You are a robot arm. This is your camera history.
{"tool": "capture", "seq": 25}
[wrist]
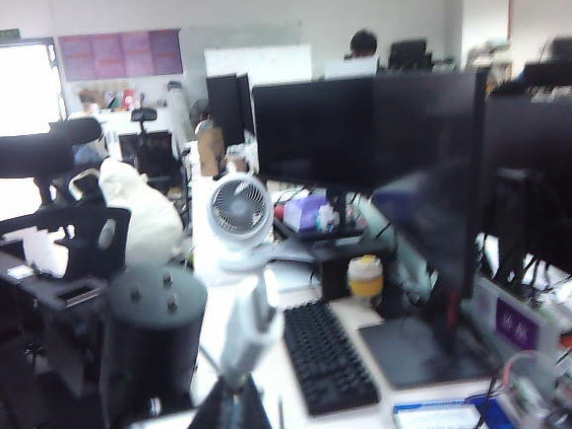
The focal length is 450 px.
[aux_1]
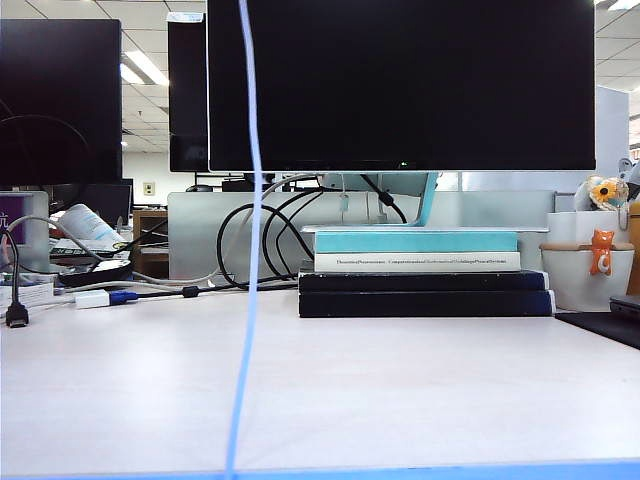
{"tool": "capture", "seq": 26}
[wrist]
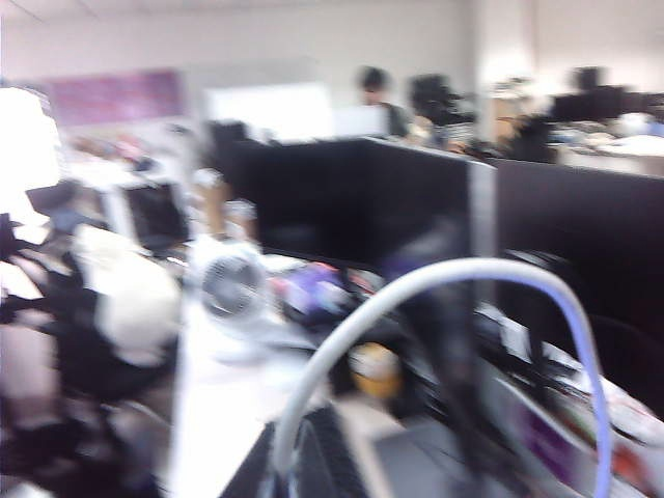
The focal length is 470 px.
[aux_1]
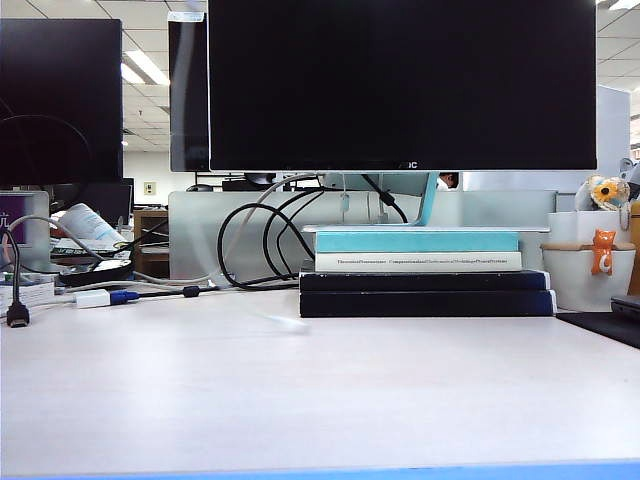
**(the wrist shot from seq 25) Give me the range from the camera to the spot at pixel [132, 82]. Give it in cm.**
508

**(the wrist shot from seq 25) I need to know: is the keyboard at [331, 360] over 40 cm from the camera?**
yes

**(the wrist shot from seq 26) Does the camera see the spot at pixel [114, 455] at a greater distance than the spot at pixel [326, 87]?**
no

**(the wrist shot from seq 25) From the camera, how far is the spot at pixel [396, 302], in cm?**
119

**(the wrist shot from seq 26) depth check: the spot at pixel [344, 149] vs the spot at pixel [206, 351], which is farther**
spot at pixel [206, 351]

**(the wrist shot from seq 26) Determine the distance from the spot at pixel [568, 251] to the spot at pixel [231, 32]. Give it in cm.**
488

